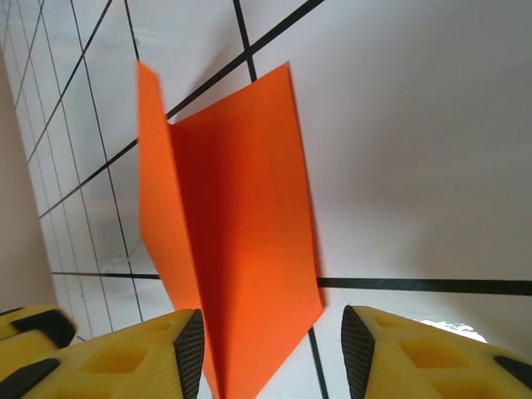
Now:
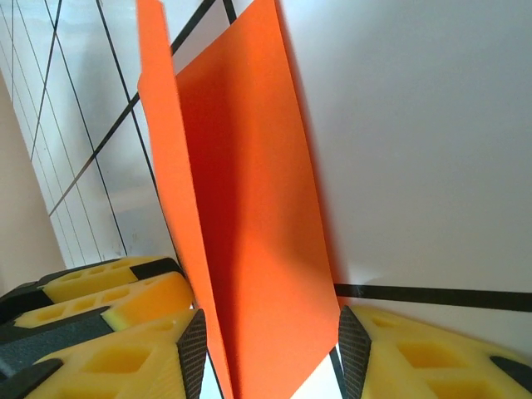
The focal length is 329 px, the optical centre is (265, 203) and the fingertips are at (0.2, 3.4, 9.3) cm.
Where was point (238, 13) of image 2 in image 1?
[257, 78]
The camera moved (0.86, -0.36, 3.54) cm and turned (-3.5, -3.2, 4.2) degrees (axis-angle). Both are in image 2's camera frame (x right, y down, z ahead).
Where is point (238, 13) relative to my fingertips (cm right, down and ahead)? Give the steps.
Same point in image 1: (257, 78)
Lens distortion: small
Without the rotation = (257, 78) rotated by (3.5, 3.2, -4.2) degrees = (265, 55)
Shift in y = 55 - 13 = 42 px
Pixels from centre = 55 - 203 = -148 px
Depth = (focal length * move down - pixels from centre * move ahead) / shift = (329 * (-0.36) - (-148) * 3.54) / 42 = (-118.44 - (-523.92)) / 42 = 405.48 / 42 = 9.7 cm
Right of the camera = (x - centre x) * depth / focal length = (238 - 265) * 9.7 / 329 = -0.8 cm
Down from the camera = (y - centre y) * depth / focal length = (13 - 203) * 9.7 / 329 = -5.6 cm
From the fingertips = (right, down, depth) - fingertips = (-0.8, -5.6, 9.7) - (0.2, 3.4, 9.3) = (-1.0, -9.0, 0.4) cm
Between the fingers? no
